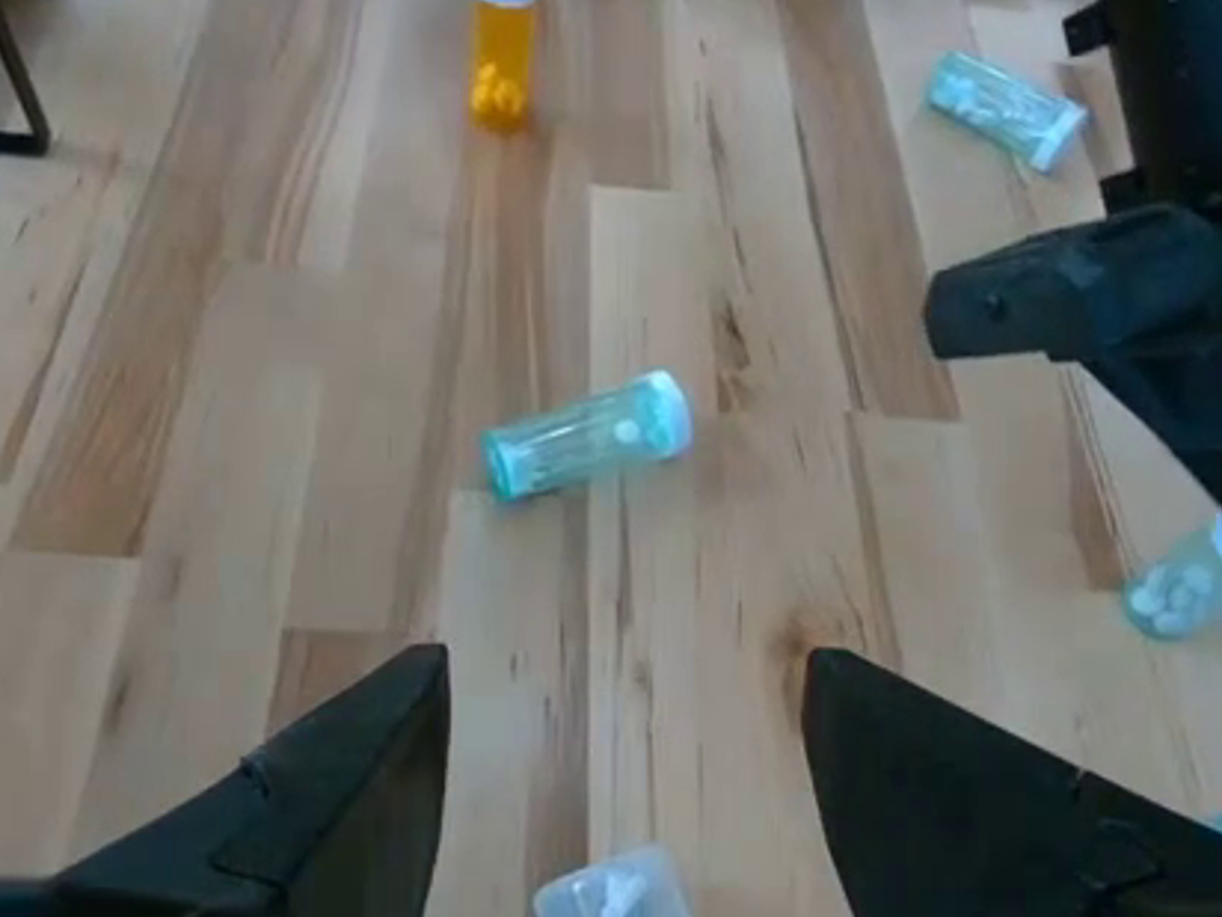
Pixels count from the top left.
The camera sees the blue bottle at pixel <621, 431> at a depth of 30.3 cm.
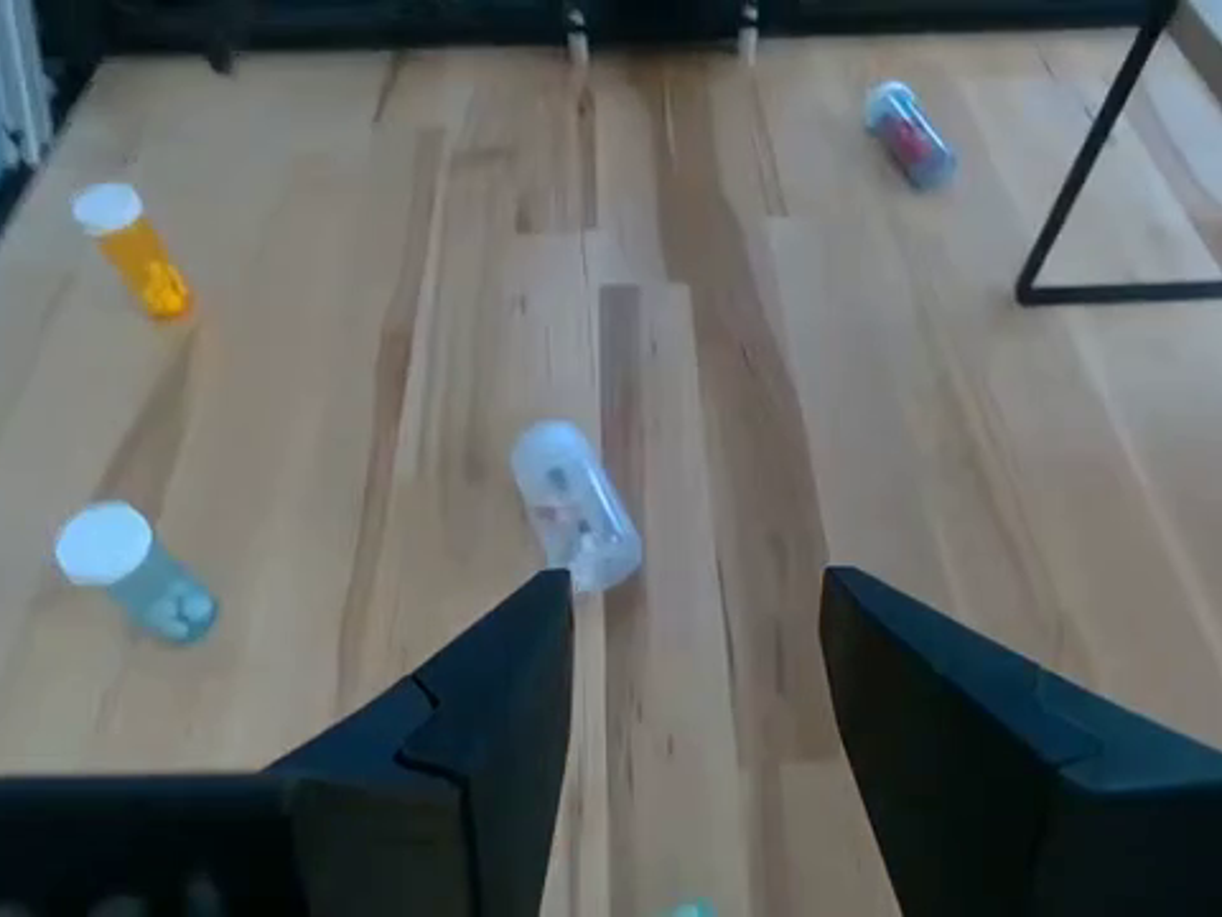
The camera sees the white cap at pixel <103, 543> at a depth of 25.9 cm.
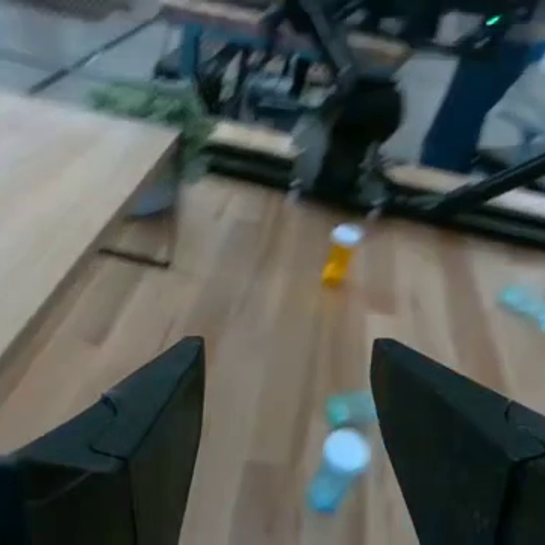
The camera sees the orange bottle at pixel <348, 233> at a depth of 49.4 cm.
